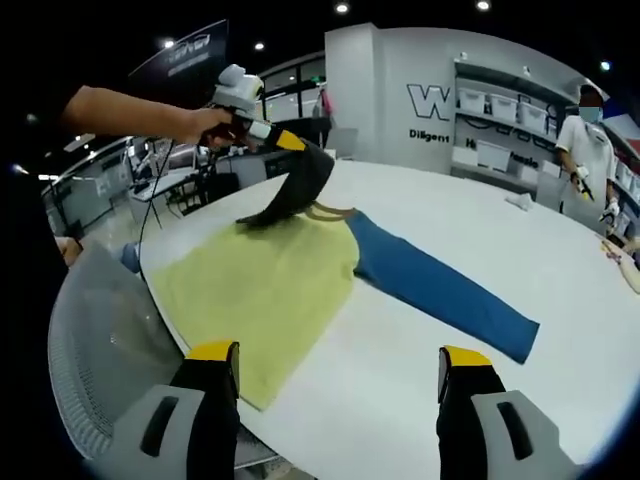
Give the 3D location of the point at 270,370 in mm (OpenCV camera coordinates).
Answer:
(-67, 130, 195)

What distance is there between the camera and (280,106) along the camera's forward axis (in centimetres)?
349.6

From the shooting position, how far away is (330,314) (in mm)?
263

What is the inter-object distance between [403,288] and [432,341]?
0.096 m

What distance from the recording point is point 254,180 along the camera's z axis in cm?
233.2

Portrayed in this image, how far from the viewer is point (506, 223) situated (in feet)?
1.552

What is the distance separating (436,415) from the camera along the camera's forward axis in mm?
139

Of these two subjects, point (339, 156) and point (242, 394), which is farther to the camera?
point (339, 156)

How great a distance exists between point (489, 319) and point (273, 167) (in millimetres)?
2479

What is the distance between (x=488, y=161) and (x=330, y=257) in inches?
88.81

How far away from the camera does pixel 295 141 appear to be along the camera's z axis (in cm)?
30.1

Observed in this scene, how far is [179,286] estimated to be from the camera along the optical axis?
12.18 inches

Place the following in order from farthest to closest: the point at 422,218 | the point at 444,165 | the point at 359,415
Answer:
the point at 444,165, the point at 422,218, the point at 359,415

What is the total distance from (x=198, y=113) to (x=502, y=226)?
29.38 inches

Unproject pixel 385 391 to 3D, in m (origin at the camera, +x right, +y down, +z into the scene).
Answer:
(0.053, 0.140, 0.172)

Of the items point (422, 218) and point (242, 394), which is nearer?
point (242, 394)

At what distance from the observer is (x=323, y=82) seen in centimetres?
286.0

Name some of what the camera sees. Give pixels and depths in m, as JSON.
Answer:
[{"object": "blue sleeve", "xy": [440, 290], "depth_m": 0.284}, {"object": "white table", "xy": [400, 400], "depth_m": 0.161}]
